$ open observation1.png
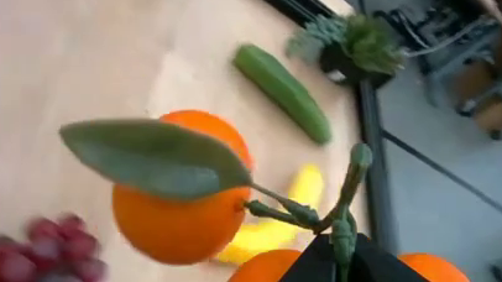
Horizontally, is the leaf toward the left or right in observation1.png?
left
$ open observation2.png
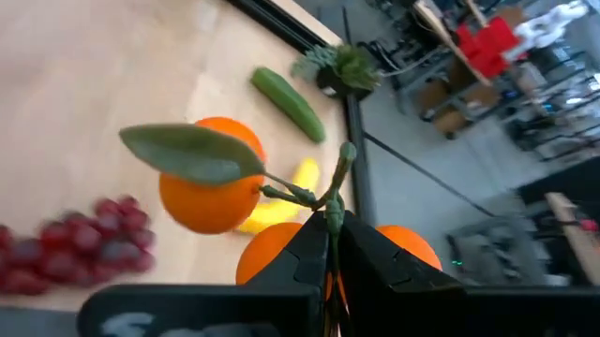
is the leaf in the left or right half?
left
